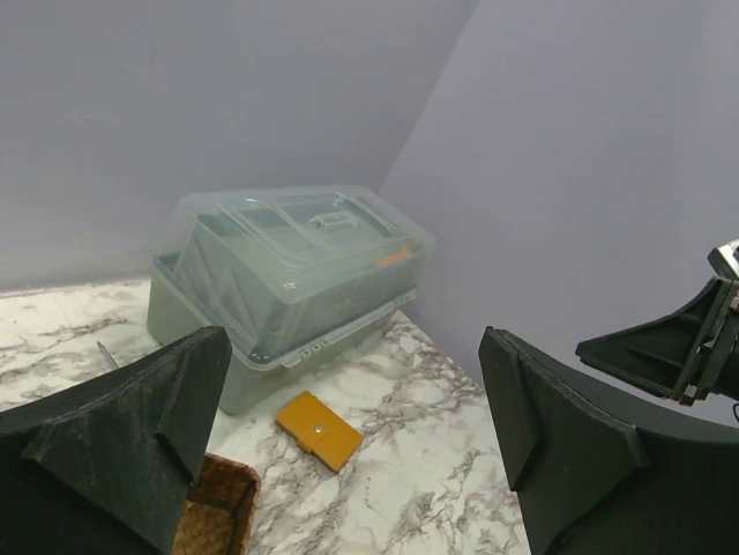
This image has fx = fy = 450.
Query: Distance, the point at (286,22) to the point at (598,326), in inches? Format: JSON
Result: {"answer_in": 26.8}
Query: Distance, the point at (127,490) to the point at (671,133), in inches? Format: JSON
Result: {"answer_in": 32.3}
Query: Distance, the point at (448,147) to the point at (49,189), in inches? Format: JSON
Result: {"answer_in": 26.3}
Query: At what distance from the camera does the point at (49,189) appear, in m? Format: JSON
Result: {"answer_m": 0.525}
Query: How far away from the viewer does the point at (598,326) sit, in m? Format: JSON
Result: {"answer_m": 0.776}
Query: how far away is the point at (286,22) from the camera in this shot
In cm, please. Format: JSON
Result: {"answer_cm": 59.8}
